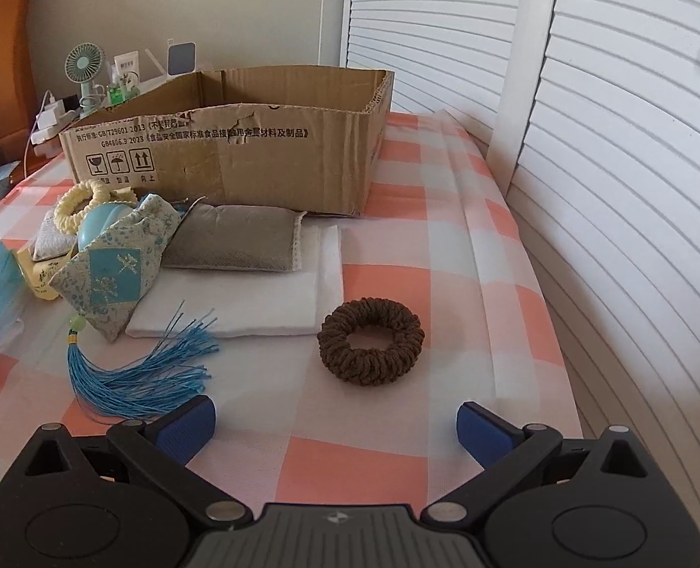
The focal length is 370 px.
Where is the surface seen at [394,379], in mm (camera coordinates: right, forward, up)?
(19, 157, -41)

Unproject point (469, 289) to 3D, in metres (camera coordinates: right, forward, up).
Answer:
(0.070, 0.212, -0.002)

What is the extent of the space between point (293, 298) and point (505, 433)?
0.128m

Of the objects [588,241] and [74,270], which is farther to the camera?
[588,241]

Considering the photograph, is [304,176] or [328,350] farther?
[304,176]

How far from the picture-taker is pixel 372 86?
0.413 m

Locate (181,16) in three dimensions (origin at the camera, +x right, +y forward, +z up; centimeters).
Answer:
(-44.3, 75.3, 74.5)

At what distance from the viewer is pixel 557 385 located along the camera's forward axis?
166 mm

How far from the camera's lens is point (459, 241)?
0.814 feet

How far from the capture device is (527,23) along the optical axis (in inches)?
11.11

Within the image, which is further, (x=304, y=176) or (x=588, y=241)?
(x=588, y=241)

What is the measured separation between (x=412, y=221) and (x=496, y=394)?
143 millimetres

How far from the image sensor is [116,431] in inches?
2.88

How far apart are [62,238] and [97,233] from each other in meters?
0.073

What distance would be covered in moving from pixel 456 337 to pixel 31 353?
0.239m

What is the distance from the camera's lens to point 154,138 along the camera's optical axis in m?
0.227

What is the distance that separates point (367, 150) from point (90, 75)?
0.848 metres

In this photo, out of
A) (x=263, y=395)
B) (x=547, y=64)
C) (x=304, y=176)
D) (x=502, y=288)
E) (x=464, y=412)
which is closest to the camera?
(x=464, y=412)

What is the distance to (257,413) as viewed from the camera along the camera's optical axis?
146 mm

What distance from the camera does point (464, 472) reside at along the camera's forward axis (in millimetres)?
130

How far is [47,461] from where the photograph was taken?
0.058 m

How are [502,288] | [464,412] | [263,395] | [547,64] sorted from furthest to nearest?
1. [547,64]
2. [502,288]
3. [263,395]
4. [464,412]
